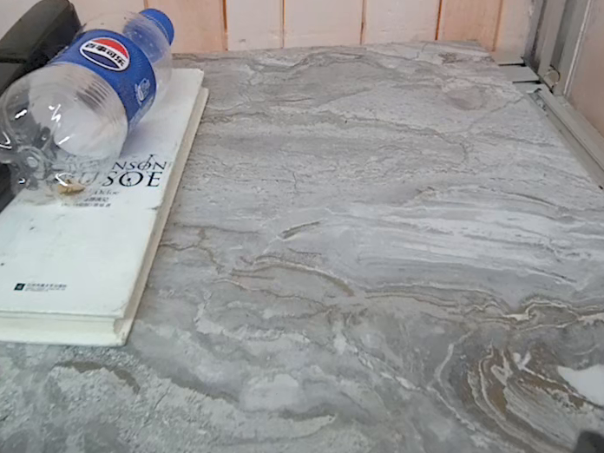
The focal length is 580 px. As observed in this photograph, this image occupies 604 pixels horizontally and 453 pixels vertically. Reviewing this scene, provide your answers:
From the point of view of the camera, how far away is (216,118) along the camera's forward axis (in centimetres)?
41.1

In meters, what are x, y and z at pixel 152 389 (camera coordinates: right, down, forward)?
(-0.063, 0.061, 0.253)

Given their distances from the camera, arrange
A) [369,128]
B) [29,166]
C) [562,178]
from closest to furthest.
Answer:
[29,166] → [562,178] → [369,128]

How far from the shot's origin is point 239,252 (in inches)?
12.26

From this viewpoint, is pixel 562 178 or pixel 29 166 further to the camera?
pixel 562 178

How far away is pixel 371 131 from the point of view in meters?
0.40

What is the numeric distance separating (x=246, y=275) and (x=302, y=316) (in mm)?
37

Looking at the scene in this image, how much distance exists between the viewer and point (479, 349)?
269 mm

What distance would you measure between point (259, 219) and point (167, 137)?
8.0 centimetres

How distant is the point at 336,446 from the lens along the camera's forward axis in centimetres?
23.6

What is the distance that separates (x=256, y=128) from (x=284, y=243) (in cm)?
11.4

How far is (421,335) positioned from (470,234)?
0.246ft

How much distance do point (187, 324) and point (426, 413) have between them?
111 mm

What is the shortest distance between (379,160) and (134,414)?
0.21m

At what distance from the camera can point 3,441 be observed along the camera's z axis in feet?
0.77

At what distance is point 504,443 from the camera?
238 mm

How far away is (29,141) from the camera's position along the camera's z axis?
27.3 centimetres

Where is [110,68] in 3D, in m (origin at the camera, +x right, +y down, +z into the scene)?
(-0.105, -0.081, 0.306)

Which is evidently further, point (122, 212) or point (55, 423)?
point (122, 212)

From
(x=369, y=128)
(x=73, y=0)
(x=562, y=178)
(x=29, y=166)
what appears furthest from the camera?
(x=73, y=0)

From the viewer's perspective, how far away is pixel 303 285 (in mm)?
294

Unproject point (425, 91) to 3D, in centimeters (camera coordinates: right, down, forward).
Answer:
(9.3, -9.8, 43.9)
